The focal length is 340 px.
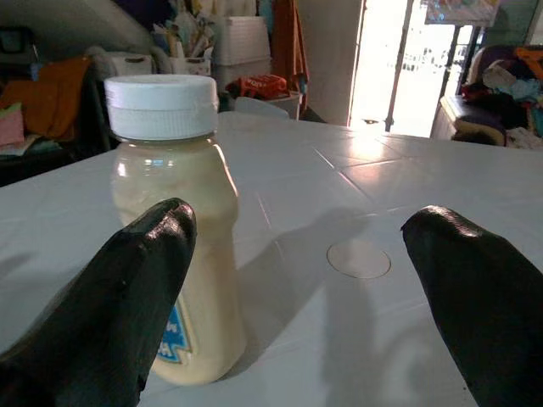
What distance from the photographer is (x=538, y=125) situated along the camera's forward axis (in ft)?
5.390

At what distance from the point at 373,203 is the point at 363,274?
0.115 m

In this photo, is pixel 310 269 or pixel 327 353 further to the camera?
pixel 310 269

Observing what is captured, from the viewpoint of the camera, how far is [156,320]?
0.075 m

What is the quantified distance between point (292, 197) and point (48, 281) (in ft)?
0.721

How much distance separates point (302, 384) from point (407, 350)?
6.5cm

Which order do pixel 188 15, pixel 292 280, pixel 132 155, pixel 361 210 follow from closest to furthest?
pixel 132 155 → pixel 292 280 → pixel 361 210 → pixel 188 15

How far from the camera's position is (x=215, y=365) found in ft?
0.543

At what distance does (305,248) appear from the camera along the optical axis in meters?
0.276

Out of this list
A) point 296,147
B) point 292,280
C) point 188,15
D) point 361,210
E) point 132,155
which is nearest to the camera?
point 132,155

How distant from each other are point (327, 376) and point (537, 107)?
2.039 metres

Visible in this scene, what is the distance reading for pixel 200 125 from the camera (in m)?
0.124

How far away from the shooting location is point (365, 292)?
0.234 m

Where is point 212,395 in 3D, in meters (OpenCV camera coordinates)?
(-0.028, 0.096, 0.168)

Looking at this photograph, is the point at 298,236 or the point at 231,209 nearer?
the point at 231,209

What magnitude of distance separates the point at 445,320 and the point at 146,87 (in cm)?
11.1

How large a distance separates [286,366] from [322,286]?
0.224 feet

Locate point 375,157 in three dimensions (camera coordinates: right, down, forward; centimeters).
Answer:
(14.5, -5.9, 47.0)

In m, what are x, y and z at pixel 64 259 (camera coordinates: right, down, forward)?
(-0.154, 0.044, 0.258)

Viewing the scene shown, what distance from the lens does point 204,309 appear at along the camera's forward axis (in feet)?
0.493

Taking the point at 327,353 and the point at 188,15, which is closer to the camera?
the point at 327,353

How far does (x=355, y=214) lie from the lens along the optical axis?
0.327 meters

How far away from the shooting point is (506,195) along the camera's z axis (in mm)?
371
